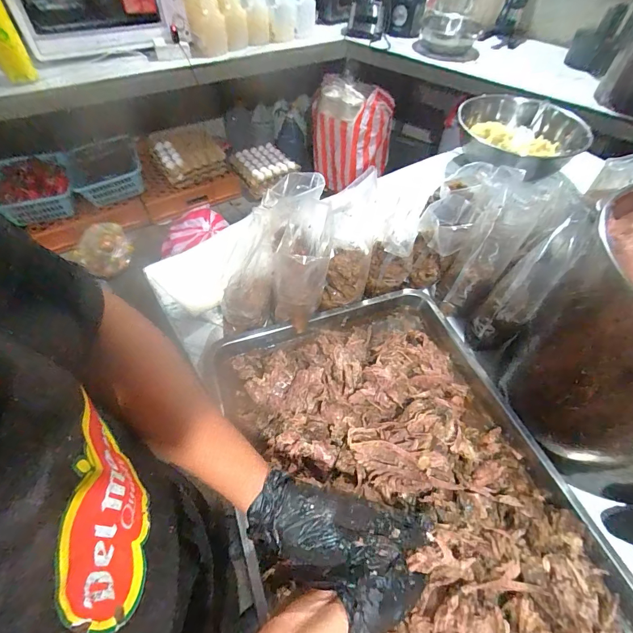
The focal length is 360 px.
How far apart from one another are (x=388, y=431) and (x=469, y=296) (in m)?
0.28

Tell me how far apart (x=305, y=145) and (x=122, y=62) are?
3.385ft

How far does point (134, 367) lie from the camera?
0.29 m

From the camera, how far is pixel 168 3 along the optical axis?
4.273 ft

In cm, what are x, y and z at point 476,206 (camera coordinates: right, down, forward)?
(26.6, -18.1, 59.1)

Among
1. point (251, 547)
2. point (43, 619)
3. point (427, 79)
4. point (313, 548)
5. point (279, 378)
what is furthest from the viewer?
point (427, 79)

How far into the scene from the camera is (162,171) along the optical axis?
181.7 centimetres

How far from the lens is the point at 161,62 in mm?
1406

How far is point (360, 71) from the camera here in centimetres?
189.9

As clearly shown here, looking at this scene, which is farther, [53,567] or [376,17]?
[376,17]

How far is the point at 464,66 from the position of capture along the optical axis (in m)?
1.56

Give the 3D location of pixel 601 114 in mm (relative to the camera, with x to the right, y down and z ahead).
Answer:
(1103, -778, 1369)

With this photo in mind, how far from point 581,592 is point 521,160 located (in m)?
0.79

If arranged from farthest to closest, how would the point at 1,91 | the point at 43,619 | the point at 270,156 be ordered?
the point at 270,156 > the point at 1,91 > the point at 43,619

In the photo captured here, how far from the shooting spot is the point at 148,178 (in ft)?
6.19

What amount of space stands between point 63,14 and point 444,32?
58.34 inches

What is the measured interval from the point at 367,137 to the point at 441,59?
44.1 centimetres

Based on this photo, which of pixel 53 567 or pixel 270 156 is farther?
pixel 270 156

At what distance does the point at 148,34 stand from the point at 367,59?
977mm

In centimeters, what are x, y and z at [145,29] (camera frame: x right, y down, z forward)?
(-63.9, -107.0, 135.4)

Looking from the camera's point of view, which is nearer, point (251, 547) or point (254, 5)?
point (251, 547)

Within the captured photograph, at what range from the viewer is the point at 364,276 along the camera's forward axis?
0.60 m

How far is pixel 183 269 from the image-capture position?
2.223 feet
